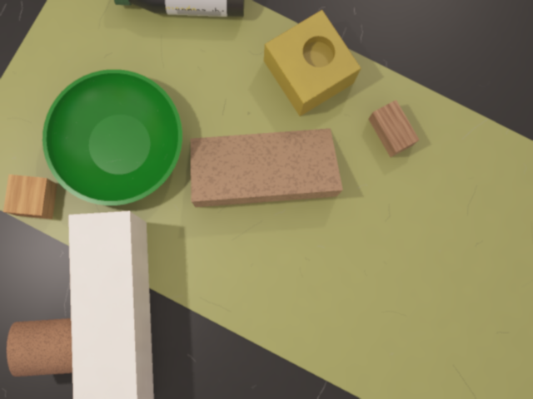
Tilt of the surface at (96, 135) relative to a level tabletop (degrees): 0
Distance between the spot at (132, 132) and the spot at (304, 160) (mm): 159
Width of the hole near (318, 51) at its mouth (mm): 28
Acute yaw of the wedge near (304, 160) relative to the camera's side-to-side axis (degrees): 5
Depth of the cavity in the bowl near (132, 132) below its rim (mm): 32
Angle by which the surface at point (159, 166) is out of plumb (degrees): 48
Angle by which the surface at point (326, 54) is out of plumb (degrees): 89
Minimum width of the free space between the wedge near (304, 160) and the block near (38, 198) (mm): 122
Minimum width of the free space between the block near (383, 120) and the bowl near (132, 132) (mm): 169
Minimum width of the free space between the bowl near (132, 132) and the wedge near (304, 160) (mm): 14
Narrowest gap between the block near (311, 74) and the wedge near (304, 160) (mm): 13
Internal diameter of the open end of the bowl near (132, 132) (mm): 113
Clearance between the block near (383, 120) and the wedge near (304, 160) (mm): 36
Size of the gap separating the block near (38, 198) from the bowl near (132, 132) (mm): 6
